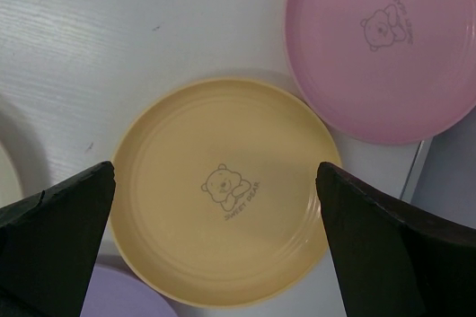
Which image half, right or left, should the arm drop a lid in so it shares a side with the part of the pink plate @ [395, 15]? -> right
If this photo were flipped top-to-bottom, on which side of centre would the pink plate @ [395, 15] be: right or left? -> right
